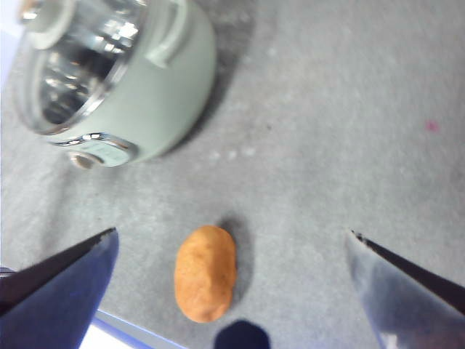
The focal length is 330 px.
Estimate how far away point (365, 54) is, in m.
0.34
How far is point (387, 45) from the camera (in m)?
0.33
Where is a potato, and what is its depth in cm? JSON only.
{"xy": [205, 273], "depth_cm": 31.5}
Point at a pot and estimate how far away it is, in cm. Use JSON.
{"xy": [120, 81], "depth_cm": 32.7}
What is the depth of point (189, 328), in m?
0.37
